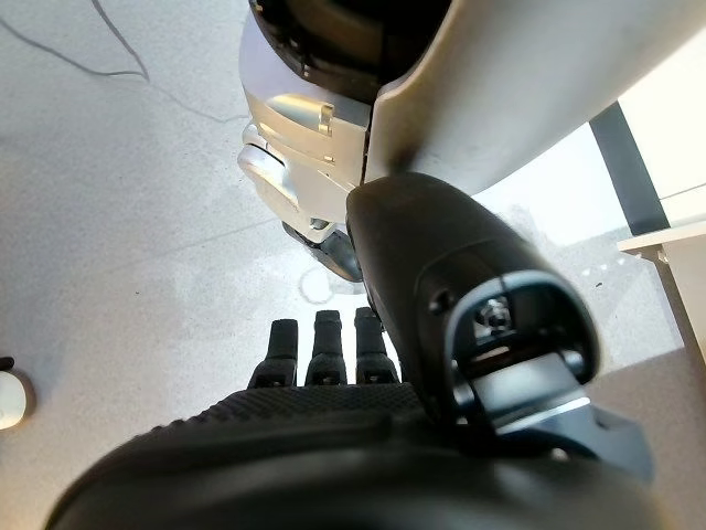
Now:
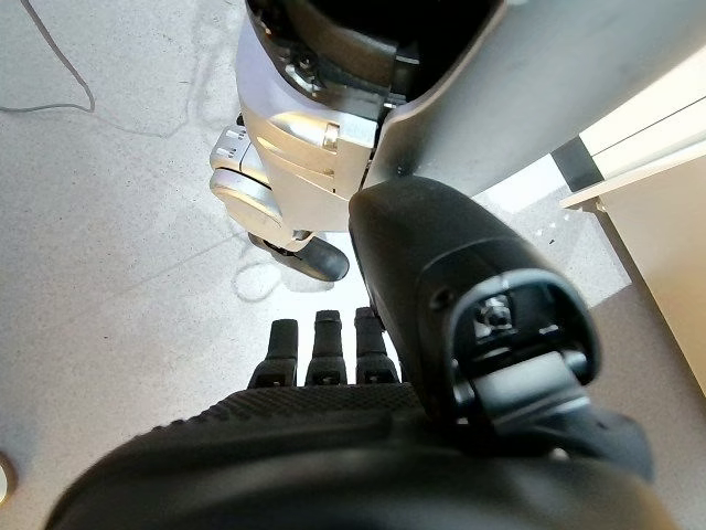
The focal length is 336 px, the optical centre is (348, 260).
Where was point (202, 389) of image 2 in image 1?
[212, 360]
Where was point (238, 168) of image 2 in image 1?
[265, 146]
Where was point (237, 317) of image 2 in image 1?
[258, 298]
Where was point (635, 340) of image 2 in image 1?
[677, 411]
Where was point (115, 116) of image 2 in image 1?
[184, 92]
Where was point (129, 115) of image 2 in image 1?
[197, 93]
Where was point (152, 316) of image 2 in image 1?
[181, 282]
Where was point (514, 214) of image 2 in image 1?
[561, 248]
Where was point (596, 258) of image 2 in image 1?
[647, 312]
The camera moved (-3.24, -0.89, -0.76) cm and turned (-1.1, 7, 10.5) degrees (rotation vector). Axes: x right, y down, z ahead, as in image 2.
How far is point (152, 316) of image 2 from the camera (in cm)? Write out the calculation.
Match in image 1: (181, 282)
Lens distortion: small
Corrected for the turn = (181, 282) rotated by (1.1, -7, -10.5) degrees = (134, 313)
Shift in x = 134 − 152 = -18 px
Pixels from centre = 134 − 348 = -214 px
Depth = (focal length × move right − pixels from centre × move ahead) ÷ shift = (336 × (-3.24) − (-214) × (-0.76)) ÷ (-18) = (-1088.64 − 162.64) ÷ (-18) = -1251.28 ÷ (-18) = 69.5 cm
